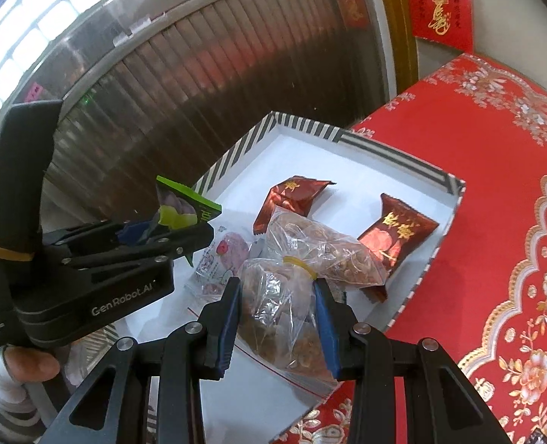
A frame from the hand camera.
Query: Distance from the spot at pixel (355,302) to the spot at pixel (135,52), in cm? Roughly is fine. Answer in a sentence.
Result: The spot at pixel (355,302) lies at a distance from the spot at pixel (135,52) of about 38 cm.
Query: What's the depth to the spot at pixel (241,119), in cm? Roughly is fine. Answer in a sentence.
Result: Along the camera's viewing axis, the spot at pixel (241,119) is 37 cm out.
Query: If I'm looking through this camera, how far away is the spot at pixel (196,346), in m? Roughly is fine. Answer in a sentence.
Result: The spot at pixel (196,346) is at a depth of 0.07 m.
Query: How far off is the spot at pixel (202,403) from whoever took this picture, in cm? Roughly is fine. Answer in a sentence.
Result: The spot at pixel (202,403) has a depth from the camera of 15 cm.
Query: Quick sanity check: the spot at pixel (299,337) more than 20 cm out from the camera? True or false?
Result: False
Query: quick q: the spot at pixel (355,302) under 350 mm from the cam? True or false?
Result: True
